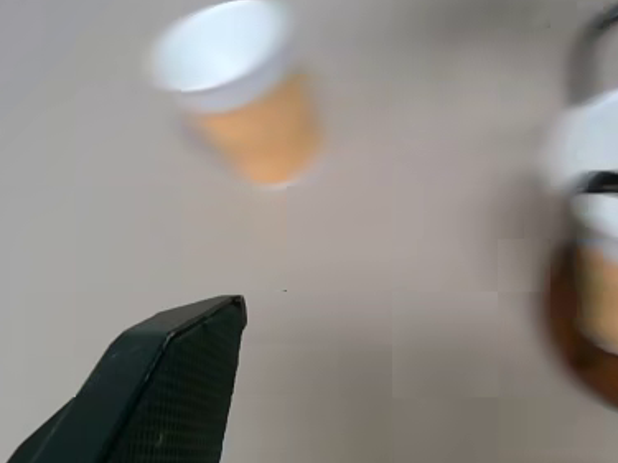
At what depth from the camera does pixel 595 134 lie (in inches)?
8.64

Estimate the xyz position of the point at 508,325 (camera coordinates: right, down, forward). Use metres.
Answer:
(0.091, 0.043, 0.288)

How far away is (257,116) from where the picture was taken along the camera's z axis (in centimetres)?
35.0

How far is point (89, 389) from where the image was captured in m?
0.07

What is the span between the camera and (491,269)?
30.8cm

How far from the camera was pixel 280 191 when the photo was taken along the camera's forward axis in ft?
1.28

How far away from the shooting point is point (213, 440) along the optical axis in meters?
0.09

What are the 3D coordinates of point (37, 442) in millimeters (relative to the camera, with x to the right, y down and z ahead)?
(-27, 21, 66)

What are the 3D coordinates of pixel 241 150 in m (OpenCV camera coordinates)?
(-0.036, -0.044, 0.372)

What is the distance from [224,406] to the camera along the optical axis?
0.09 m

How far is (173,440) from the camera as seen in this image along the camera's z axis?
0.07 m

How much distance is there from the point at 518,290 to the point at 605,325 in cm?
6.2

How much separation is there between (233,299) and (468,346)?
8.21 inches

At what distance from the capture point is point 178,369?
0.08 metres
